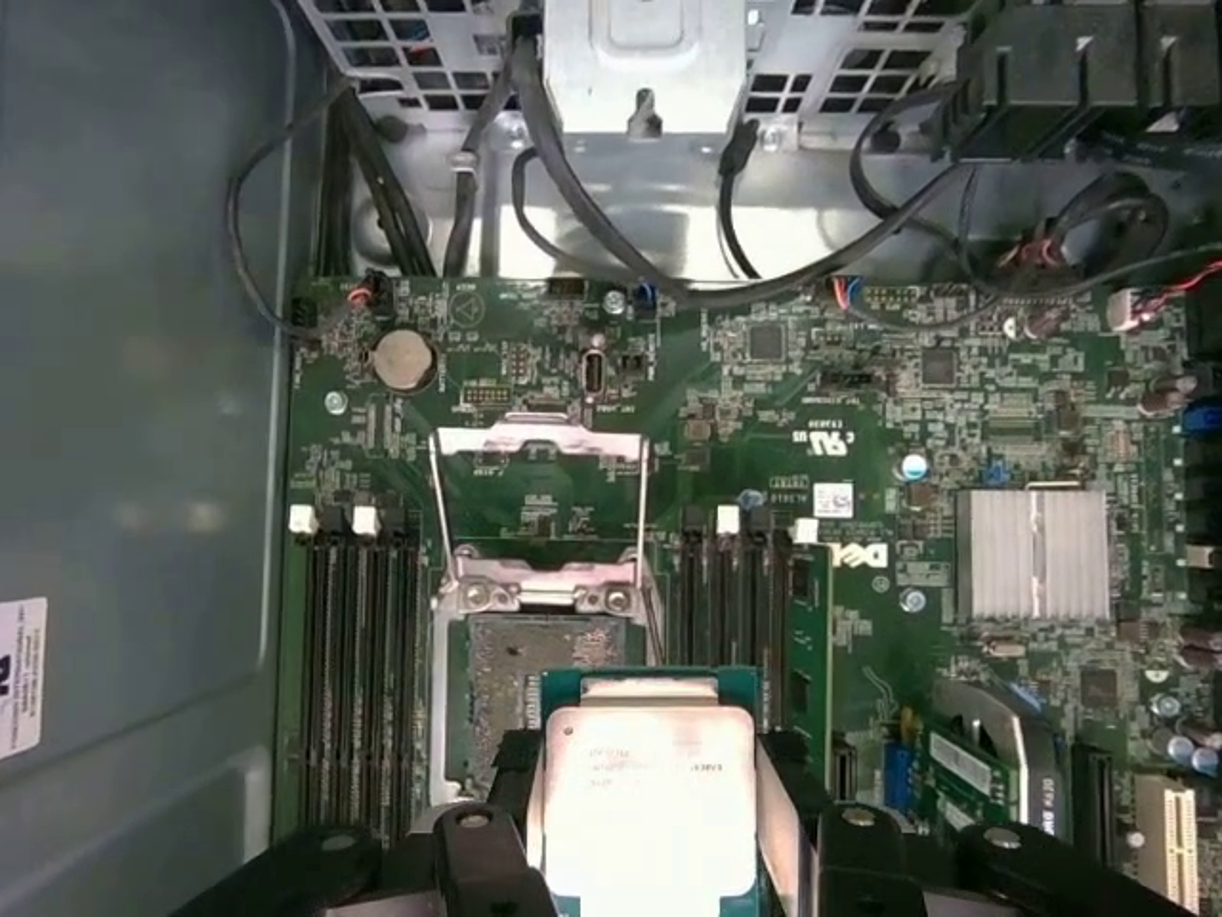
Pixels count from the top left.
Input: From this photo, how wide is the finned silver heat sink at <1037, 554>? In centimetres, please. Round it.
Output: I'd estimate 5 centimetres.
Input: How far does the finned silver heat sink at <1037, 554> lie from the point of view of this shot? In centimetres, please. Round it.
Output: Roughly 24 centimetres.
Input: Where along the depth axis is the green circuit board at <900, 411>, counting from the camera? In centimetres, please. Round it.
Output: It's about 25 centimetres away.
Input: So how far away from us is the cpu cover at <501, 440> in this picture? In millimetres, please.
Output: I'd estimate 255 millimetres.
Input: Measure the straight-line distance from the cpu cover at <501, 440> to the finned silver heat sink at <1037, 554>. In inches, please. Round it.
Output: About 7 inches, straight-line.
